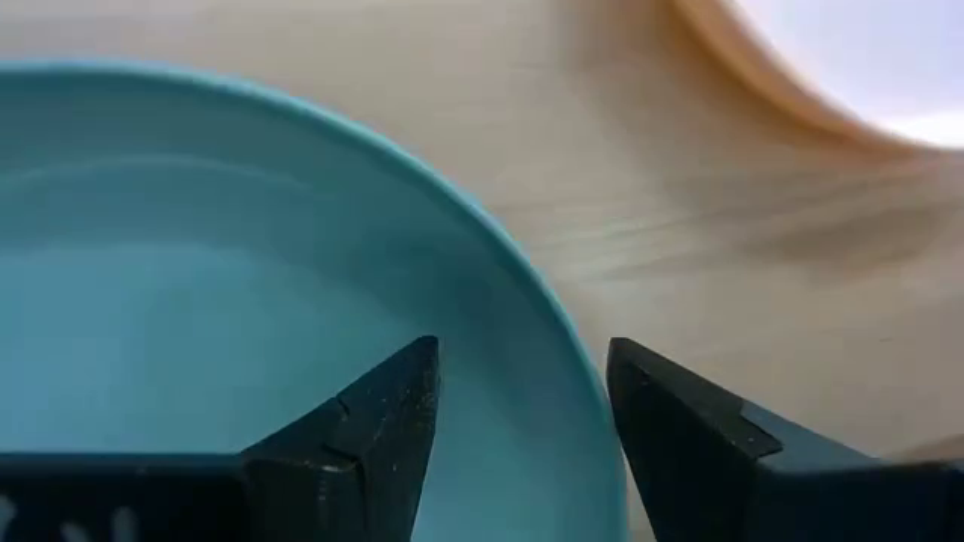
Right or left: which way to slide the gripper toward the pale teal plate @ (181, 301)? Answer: Left.
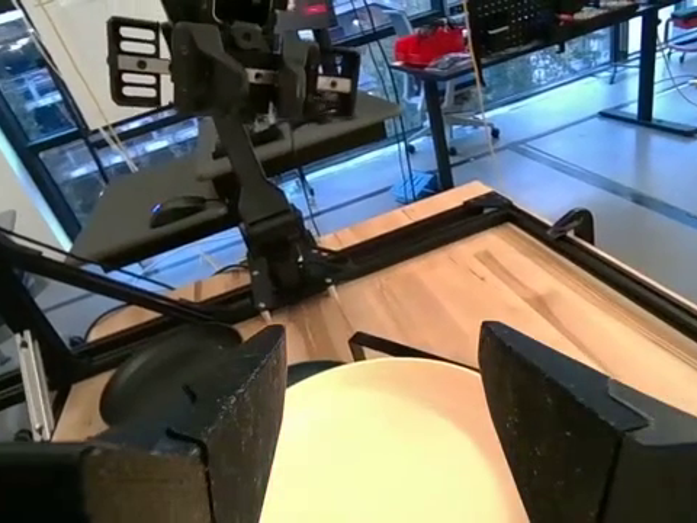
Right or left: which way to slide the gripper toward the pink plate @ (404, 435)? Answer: Right.
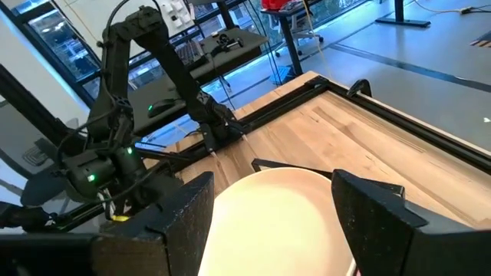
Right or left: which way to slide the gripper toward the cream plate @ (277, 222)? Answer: Right.
